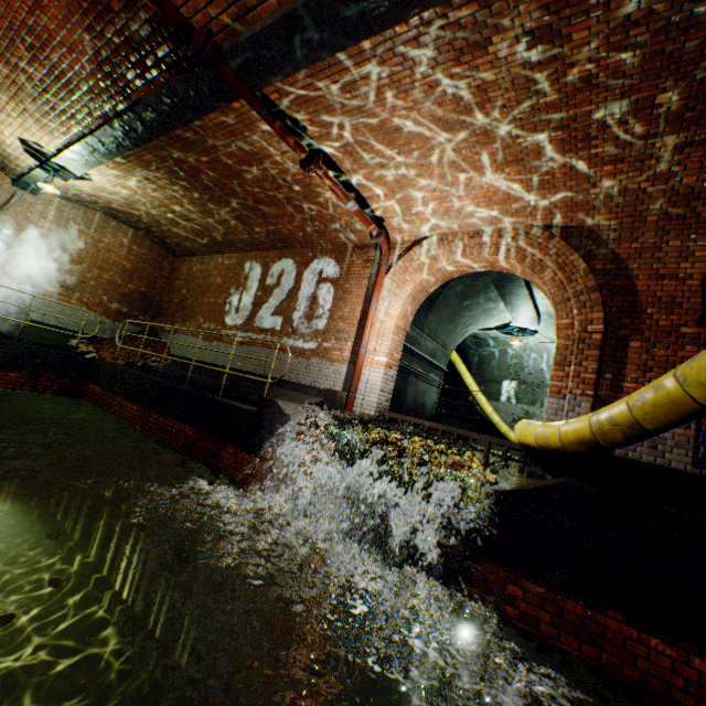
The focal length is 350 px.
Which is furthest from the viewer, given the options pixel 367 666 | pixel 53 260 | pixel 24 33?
pixel 53 260

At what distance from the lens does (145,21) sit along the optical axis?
446 cm

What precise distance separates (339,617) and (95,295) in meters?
12.7

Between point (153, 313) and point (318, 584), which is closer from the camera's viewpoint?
point (318, 584)

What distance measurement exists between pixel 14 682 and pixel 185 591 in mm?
2729

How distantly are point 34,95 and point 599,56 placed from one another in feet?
29.7

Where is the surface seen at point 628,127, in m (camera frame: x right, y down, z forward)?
(3.53, -2.89, 4.52)

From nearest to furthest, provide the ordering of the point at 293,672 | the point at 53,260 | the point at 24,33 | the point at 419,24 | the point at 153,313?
the point at 419,24, the point at 293,672, the point at 24,33, the point at 53,260, the point at 153,313

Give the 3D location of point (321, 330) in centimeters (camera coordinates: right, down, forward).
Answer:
(-80, -57, 895)

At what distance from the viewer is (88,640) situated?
631cm

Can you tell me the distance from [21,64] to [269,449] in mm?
7647

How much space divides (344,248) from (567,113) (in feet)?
18.2

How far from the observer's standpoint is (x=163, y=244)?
13344 mm

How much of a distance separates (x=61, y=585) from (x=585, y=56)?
680 cm

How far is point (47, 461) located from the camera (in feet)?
32.2

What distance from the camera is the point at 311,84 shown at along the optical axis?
15.5 ft

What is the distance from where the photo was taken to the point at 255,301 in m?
10.7

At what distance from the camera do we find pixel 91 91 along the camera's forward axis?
19.4 ft

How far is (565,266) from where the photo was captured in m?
6.09

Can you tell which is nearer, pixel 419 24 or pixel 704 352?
pixel 704 352

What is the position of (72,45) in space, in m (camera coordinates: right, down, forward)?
(-4.13, -4.52, 5.20)

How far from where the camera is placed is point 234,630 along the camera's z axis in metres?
5.38

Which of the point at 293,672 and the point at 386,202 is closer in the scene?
the point at 293,672
